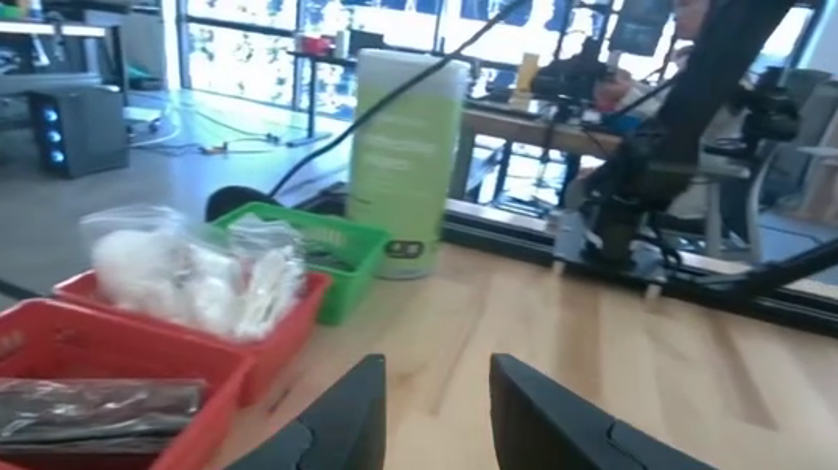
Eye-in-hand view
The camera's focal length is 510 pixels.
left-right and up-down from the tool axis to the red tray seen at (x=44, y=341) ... Left by 230 millimetres, then down by 83 millimetres
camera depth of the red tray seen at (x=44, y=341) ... 309 millimetres
